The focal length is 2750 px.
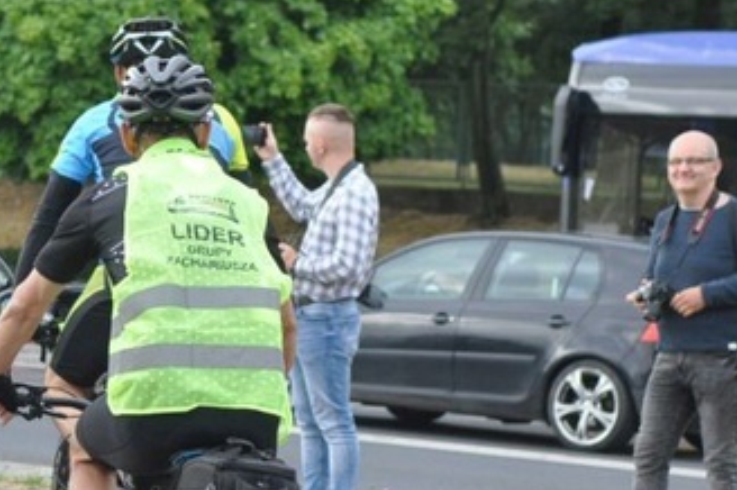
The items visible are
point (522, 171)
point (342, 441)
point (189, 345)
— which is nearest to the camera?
point (189, 345)

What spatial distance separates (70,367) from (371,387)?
12.6 meters

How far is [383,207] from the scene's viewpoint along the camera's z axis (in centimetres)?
3932

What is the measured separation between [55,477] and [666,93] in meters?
15.3

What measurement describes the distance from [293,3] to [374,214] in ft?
62.0

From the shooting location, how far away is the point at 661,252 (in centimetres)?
1107

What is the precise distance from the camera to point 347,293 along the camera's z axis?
12.2 metres

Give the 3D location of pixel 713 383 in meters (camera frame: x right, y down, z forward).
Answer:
(1.35, 0.54, 10.86)

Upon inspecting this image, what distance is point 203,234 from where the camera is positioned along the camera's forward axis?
571 centimetres

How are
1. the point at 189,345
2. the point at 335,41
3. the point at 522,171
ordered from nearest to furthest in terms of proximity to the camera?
the point at 189,345, the point at 335,41, the point at 522,171

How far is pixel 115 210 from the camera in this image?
5937 mm

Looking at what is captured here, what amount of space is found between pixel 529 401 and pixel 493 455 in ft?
3.61

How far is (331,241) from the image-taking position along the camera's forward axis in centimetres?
1211

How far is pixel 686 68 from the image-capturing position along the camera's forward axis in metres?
23.3

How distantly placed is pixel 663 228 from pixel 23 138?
20.1 metres

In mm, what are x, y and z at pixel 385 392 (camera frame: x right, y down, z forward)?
(123, 1066, 19942)

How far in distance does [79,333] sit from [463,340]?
1233 centimetres

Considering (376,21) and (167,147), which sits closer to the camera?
(167,147)

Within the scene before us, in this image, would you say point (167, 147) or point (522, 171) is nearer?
point (167, 147)

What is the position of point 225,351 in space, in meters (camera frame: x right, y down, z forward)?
(-0.29, 0.22, 5.66)

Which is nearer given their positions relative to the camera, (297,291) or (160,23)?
(160,23)

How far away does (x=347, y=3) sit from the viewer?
32.0 meters

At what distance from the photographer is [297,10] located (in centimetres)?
3133
